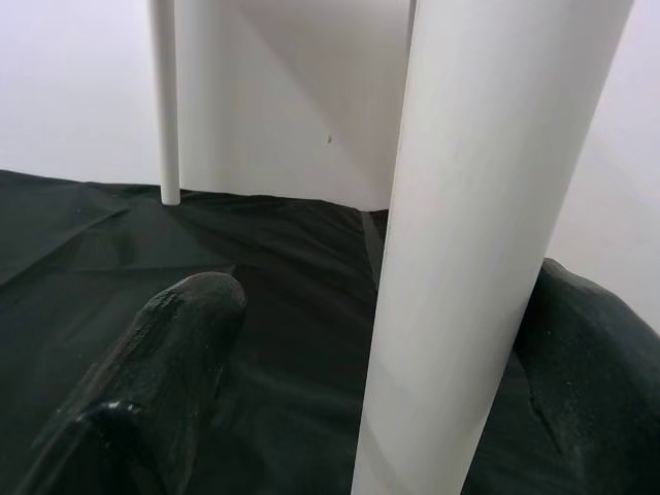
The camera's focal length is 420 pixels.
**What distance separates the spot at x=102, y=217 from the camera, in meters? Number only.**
0.484

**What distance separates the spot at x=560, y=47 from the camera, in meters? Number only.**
0.061

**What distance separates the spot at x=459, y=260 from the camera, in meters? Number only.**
0.074

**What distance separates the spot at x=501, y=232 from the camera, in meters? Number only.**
0.071

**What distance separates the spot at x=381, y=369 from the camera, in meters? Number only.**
0.093

